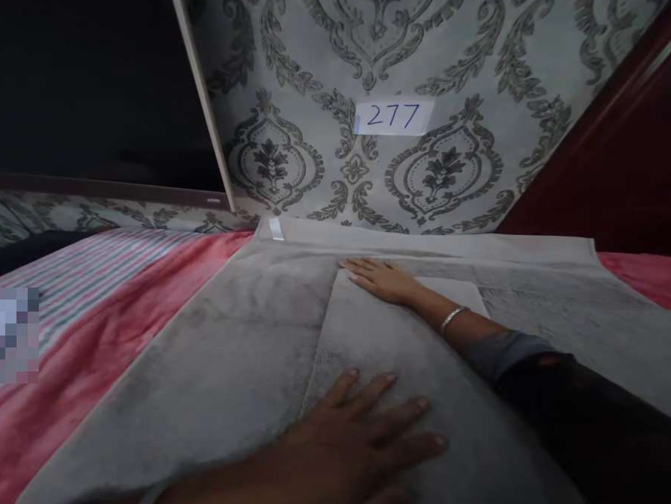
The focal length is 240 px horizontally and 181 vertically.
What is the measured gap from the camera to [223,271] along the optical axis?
0.46 metres

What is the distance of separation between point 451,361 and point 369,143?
47.7 cm

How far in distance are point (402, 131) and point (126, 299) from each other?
0.60 m

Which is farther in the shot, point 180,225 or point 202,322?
point 180,225

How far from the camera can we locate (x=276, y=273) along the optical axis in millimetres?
460

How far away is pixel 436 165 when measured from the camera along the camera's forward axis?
48.6 cm

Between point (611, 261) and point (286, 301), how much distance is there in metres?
0.73

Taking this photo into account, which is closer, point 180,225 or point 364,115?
point 364,115

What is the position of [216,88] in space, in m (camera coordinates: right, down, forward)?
(-0.204, -0.365, 0.395)

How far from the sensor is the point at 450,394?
0.28 m

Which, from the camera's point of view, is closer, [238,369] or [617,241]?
[238,369]

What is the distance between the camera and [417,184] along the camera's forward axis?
51.6cm

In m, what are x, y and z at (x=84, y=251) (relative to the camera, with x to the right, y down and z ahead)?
(-0.579, -0.001, 0.520)

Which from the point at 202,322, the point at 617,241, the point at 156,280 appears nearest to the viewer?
the point at 202,322

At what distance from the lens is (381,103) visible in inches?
16.02

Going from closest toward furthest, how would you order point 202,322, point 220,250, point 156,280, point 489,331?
point 489,331 → point 202,322 → point 156,280 → point 220,250

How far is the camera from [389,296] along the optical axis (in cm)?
39.0

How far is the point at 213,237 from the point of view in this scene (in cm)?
51.7

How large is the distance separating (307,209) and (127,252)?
43.2cm

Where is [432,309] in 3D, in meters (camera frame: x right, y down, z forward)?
(0.133, 0.104, 0.345)

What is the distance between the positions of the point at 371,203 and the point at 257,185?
0.27 m

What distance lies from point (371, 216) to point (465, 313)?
0.34 m

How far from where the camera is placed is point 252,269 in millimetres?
469
